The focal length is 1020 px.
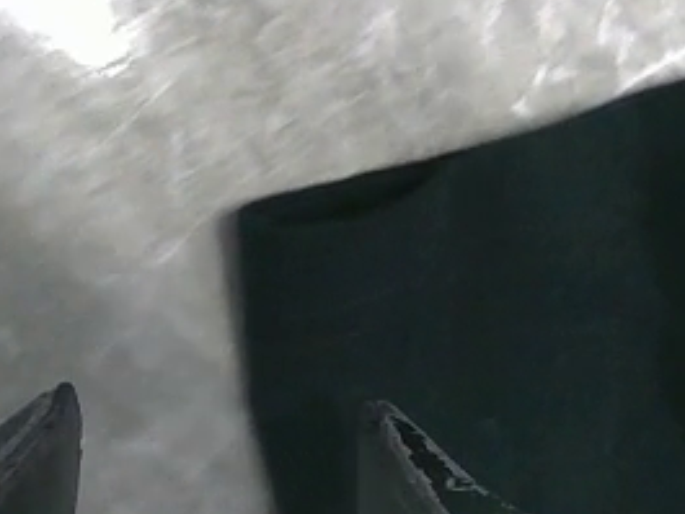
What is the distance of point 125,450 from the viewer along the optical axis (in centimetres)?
16.0

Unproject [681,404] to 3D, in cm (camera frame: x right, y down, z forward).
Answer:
(6.1, 2.7, 18.9)

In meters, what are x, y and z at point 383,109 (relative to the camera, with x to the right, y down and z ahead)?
(0.006, -0.024, 0.166)

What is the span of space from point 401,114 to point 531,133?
0.077ft

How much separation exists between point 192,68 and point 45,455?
6.3 cm

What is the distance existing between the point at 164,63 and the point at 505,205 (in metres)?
0.062

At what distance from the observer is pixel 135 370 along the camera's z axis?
0.158 metres

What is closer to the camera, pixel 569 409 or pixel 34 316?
pixel 34 316

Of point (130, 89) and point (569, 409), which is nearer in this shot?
point (130, 89)

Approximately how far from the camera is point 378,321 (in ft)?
0.547

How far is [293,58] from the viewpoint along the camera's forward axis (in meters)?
0.159

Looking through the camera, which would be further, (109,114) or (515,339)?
(515,339)

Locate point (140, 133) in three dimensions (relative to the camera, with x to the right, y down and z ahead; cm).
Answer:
(-3.1, -1.9, 15.2)

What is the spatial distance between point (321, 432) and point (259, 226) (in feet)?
0.121

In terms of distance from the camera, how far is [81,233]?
15.1 cm

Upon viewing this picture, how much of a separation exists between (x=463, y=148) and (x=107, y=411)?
0.238 ft

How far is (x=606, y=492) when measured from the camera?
0.618 ft

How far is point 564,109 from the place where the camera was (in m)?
0.179

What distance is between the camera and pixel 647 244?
18.2 cm

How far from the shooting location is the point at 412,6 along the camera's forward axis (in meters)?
0.164
